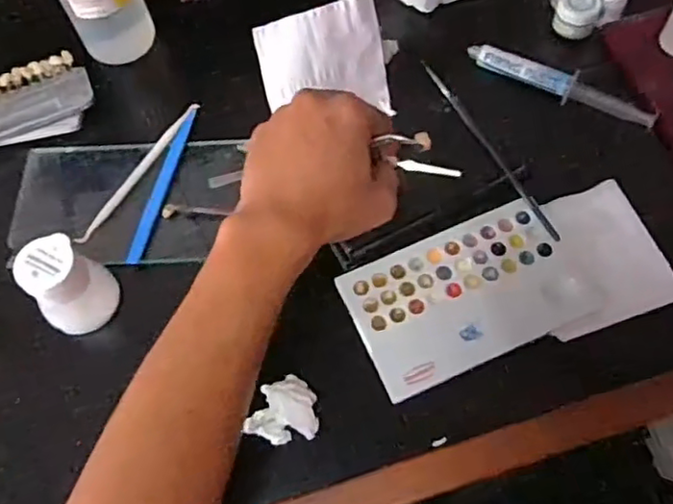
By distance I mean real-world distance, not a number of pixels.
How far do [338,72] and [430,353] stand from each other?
215 millimetres

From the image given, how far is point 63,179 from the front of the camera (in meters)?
0.488

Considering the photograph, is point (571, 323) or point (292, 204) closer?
point (292, 204)

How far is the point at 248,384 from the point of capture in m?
0.338

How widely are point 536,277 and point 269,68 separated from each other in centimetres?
24.1

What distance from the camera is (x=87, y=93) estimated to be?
1.653 ft

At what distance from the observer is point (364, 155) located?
381 mm

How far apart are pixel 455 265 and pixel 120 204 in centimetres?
25.1

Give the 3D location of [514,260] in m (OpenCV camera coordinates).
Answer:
(0.121, 0.006, 0.425)

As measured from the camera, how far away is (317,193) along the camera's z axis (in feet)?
1.197

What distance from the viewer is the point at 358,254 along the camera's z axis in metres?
0.438

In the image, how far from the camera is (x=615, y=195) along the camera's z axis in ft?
1.443

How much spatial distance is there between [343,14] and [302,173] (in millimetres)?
145

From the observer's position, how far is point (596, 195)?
44.2 cm

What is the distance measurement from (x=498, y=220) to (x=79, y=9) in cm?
34.9

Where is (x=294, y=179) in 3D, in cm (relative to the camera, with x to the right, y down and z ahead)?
(-2.4, -4.2, 36.5)

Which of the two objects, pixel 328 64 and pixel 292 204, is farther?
pixel 328 64

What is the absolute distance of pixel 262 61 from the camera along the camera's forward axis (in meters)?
0.461

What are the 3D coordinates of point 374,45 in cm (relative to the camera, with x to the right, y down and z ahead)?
(2.8, -15.2, 46.2)

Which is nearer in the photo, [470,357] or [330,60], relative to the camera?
[470,357]

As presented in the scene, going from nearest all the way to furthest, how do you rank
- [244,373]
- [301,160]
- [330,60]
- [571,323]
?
1. [244,373]
2. [301,160]
3. [571,323]
4. [330,60]

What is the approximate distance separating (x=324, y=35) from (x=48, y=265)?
0.791ft

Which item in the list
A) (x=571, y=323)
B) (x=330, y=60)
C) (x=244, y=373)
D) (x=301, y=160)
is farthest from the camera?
(x=330, y=60)
